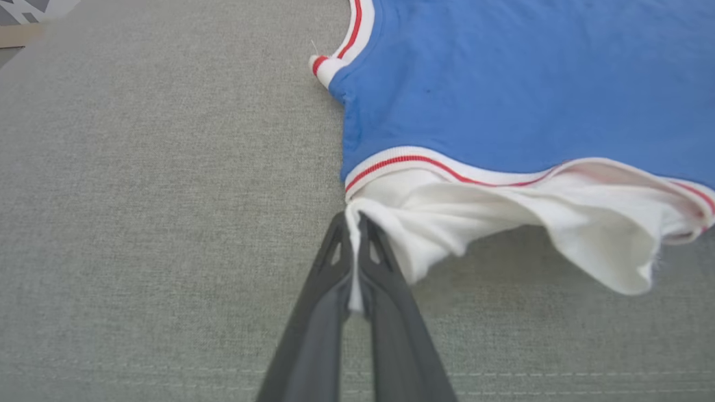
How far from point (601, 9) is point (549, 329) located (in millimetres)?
263

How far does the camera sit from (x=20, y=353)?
14.6 centimetres

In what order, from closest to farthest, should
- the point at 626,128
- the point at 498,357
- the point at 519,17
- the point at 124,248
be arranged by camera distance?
the point at 498,357 → the point at 124,248 → the point at 626,128 → the point at 519,17

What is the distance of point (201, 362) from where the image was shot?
0.149 m

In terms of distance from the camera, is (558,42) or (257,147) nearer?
(257,147)

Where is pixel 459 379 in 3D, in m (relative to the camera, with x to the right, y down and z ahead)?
(0.046, 0.081, 0.152)

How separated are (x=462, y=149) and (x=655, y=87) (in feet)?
0.484

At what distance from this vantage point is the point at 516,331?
159 millimetres

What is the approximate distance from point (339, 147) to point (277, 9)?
0.193m

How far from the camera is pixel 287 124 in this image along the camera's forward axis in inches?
8.60

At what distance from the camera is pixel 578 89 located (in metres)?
0.219

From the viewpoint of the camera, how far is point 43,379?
0.143 metres

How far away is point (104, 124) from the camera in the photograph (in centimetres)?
22.7

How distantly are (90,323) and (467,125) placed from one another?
0.747ft

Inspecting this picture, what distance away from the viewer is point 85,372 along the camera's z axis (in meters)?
0.145

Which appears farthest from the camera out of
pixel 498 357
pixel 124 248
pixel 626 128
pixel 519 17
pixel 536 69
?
pixel 519 17

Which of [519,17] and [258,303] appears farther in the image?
[519,17]

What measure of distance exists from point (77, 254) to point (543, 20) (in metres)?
0.352

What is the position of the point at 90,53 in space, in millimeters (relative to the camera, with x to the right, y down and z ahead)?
(-250, -139, 293)

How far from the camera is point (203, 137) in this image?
0.215 m

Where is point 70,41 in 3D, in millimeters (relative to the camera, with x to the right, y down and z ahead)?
(-288, -161, 311)

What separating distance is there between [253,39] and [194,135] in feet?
0.374

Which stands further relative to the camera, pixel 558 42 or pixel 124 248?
pixel 558 42
